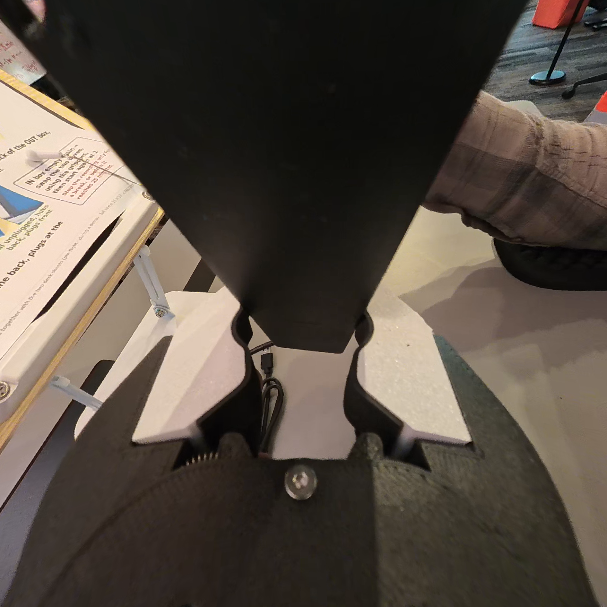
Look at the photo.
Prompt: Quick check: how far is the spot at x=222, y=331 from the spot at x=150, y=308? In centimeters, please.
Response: My estimate is 38.0 centimeters.

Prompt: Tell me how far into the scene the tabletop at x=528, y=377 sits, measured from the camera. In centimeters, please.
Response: It's roughly 25.8 centimeters from the lens.

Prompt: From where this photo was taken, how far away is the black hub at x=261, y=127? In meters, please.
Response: Looks like 0.038 meters.

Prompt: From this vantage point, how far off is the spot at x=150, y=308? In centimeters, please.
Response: It's about 40.6 centimeters away.

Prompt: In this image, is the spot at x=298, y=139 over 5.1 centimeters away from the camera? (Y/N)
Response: N

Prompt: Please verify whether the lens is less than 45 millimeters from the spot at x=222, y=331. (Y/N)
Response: N

